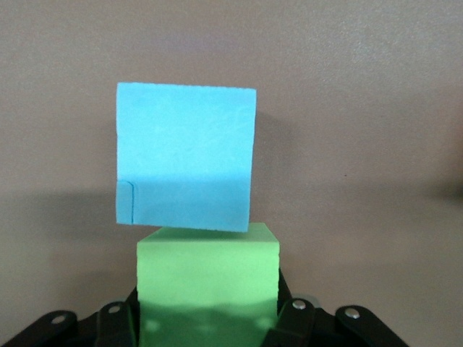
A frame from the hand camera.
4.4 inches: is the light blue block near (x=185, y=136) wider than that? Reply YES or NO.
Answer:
NO.
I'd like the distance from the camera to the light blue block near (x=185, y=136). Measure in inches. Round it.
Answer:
4 inches.
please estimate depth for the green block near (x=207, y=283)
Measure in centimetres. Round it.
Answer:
11 centimetres.
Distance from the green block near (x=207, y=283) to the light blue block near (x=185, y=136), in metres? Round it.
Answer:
0.06 metres.
